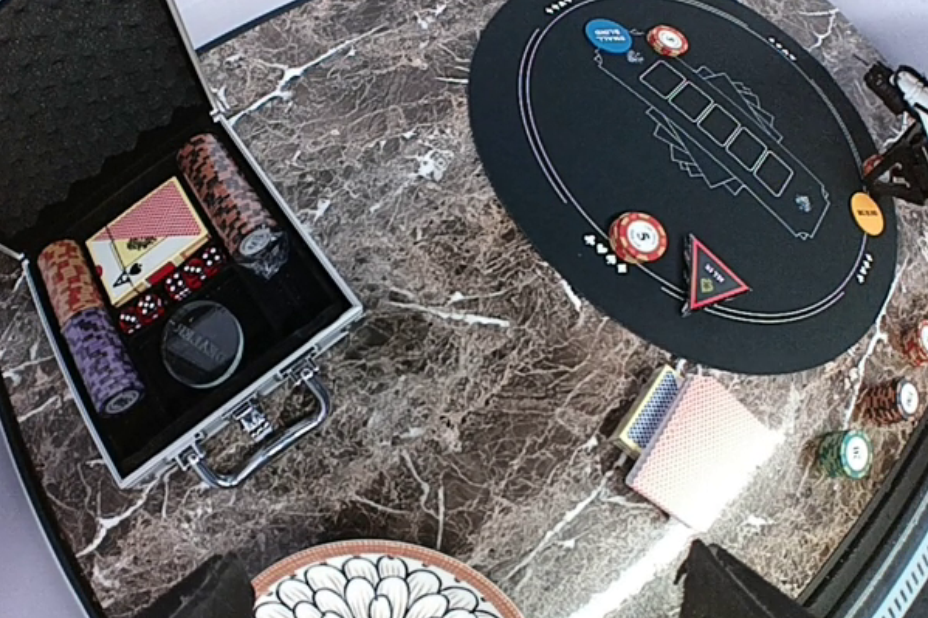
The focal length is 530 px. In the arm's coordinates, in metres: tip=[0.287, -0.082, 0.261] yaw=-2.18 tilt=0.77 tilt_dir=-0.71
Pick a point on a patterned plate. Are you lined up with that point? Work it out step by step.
Patterned plate: pixel (349, 606)
Spot straight below the gripper: (427, 521)
Error right in the picture ≈ -0.051 m
Error up in the picture ≈ -0.058 m
Picture right, in the arm's axes = (cos(yaw), sin(yaw)) = (cos(-2.18), sin(-2.18)) = (-0.572, -0.820)
Picture up, in the arm's axes = (-sin(yaw), cos(yaw)) = (0.820, -0.572)
Move = error right × picture right + error up × picture up = -0.051 × (-0.572, -0.820) + (-0.058) × (0.820, -0.572) = (-0.018, 0.075) m
Goal = tip + move = (0.287, -0.082) + (-0.018, 0.075) = (0.269, -0.007) m
Length of the move = √((-0.018)² + 0.075²) = 0.077 m
Lined up (within 0.02 m)? 0.077 ≥ 0.02, so no
